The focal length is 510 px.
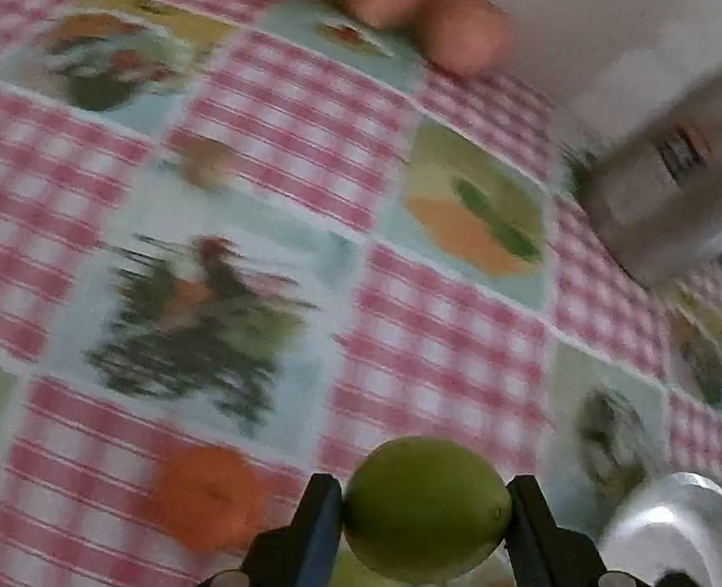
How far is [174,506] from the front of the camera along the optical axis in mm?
155

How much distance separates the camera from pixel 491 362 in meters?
0.27

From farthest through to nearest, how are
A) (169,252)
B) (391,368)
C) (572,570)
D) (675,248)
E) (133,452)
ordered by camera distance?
(675,248) → (391,368) → (169,252) → (133,452) → (572,570)

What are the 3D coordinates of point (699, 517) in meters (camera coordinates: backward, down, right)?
(-0.274, 0.153, 0.235)

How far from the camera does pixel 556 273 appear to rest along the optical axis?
324mm

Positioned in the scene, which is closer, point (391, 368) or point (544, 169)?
point (391, 368)

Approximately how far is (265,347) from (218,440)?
4.7cm

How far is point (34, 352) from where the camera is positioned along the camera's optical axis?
0.18m

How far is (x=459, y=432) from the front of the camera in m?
0.24

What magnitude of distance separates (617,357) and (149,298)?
0.961ft

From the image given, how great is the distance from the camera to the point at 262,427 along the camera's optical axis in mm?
207

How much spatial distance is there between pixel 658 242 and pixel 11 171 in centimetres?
42.2

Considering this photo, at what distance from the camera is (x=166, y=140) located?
247 millimetres

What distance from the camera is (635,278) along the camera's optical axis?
369 mm

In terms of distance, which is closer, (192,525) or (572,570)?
(572,570)

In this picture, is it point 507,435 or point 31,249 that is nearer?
point 31,249

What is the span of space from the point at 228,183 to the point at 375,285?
9.3 centimetres

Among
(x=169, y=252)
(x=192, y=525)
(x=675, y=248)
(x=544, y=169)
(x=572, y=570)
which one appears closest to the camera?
(x=572, y=570)

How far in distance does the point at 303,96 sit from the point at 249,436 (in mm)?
203

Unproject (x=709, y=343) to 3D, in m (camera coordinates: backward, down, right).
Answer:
(-0.388, 0.039, 0.319)

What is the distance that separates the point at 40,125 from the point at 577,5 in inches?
16.03

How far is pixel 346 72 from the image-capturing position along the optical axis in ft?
1.06

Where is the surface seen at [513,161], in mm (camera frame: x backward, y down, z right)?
(-361, -100, 111)
